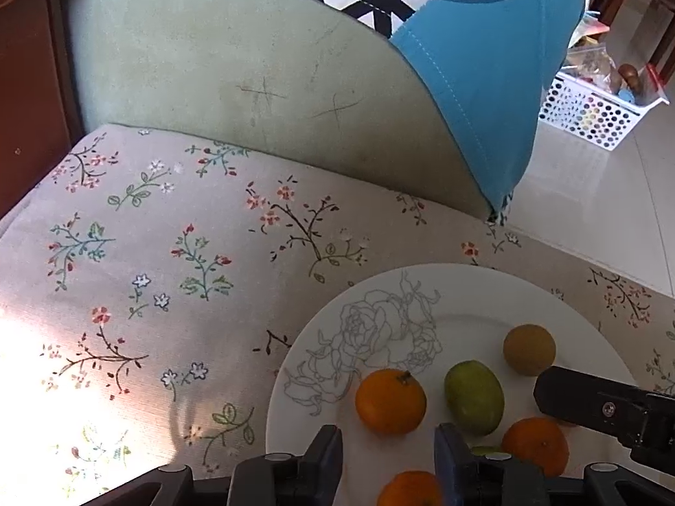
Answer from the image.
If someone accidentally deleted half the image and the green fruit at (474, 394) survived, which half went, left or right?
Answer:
left
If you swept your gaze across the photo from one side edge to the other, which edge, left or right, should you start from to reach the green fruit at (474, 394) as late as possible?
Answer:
left
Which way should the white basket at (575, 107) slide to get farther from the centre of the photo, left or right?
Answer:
right
